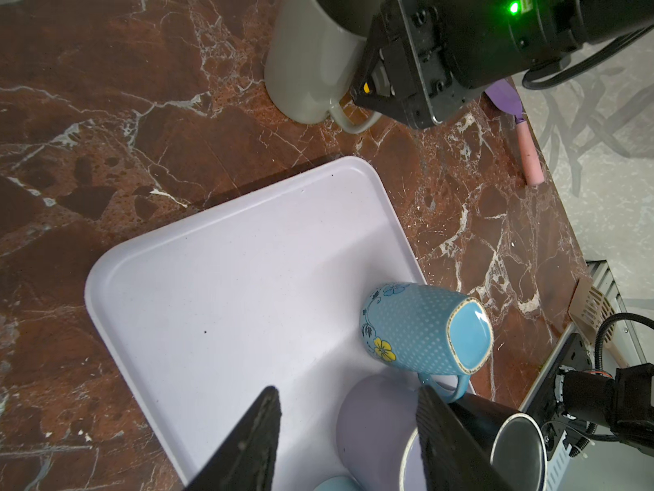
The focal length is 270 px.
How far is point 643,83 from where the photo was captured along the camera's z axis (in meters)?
0.41

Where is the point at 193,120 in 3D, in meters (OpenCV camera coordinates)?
(-0.115, -0.102, 0.251)

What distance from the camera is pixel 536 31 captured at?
0.11 metres

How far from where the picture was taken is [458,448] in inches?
2.48

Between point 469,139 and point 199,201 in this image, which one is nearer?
point 199,201

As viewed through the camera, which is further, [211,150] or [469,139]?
[469,139]

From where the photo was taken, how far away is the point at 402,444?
0.19 m

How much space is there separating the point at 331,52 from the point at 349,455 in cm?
30.7

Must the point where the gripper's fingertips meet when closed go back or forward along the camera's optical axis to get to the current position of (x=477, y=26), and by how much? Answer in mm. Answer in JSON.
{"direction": "forward", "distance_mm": 33}

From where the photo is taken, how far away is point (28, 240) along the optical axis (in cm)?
20.0

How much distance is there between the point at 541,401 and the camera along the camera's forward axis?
38.0 centimetres

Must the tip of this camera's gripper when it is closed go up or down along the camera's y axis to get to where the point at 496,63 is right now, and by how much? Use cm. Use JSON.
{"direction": "up", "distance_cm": 13.7}

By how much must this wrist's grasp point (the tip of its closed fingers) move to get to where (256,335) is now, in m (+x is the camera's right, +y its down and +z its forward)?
(-0.067, 0.022, 0.151)

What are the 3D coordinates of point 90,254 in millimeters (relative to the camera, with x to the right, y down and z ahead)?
(-167, 6, 211)

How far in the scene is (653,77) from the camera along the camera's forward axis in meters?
0.40

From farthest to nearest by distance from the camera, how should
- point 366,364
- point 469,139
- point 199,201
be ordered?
1. point 469,139
2. point 366,364
3. point 199,201

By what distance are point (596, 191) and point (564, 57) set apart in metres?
0.58

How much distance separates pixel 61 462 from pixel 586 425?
2.173ft

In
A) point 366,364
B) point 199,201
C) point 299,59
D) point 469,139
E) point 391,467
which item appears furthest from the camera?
point 469,139

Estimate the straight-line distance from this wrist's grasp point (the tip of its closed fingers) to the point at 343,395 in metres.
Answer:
0.20

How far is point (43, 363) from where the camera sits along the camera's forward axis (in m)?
0.19

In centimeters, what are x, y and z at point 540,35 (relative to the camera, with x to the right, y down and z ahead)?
(9.4, -8.6, 11.3)

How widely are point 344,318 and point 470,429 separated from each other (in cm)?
14.4

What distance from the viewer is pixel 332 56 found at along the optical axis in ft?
0.68

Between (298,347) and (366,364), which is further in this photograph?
(366,364)

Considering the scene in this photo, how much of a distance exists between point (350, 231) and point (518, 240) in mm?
317

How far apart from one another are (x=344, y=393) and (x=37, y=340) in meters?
0.23
